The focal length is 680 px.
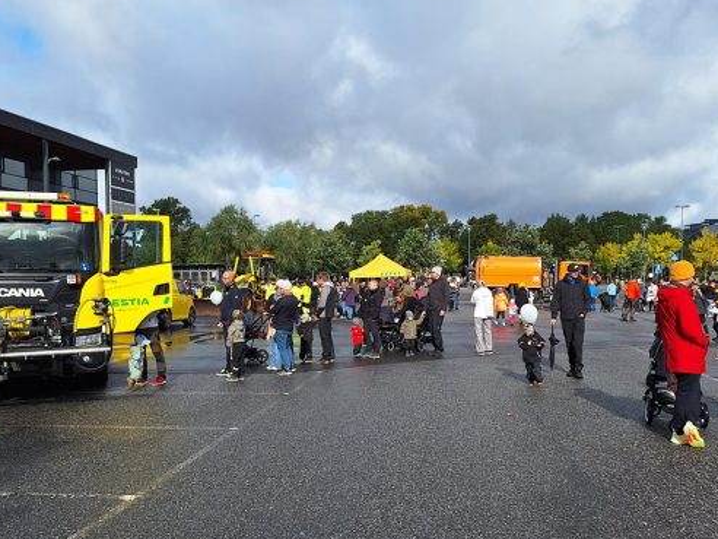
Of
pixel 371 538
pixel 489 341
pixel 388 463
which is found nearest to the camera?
pixel 371 538

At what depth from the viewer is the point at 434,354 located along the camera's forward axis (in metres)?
14.7

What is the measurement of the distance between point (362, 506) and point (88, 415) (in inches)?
186

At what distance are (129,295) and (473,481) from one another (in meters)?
11.3

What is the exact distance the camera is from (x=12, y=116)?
31.7 m

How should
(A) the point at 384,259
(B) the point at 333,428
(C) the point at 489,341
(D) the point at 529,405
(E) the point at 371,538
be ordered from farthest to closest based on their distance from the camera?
(A) the point at 384,259 → (C) the point at 489,341 → (D) the point at 529,405 → (B) the point at 333,428 → (E) the point at 371,538

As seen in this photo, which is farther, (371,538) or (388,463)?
(388,463)

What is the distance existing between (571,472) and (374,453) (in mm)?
1702

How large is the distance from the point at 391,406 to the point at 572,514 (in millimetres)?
4048

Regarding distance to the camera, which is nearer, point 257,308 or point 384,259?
point 257,308

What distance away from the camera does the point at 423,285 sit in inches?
941

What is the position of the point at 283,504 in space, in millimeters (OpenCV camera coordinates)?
(-536, 1674, 4770)

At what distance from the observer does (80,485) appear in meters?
5.22

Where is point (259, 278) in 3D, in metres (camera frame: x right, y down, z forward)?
(-4.08, 0.37, 27.48)

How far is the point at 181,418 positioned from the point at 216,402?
108cm

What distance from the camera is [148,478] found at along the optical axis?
5428 millimetres

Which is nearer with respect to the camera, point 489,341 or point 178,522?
point 178,522

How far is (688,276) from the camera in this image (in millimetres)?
6536

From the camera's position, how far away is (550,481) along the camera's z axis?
534 centimetres

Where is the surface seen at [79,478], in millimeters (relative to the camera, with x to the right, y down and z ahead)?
(-2281, 1705, 5409)

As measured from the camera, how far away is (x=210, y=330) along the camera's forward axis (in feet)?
72.4

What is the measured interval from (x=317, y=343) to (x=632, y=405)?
9854mm

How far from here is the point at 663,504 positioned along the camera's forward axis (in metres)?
4.86
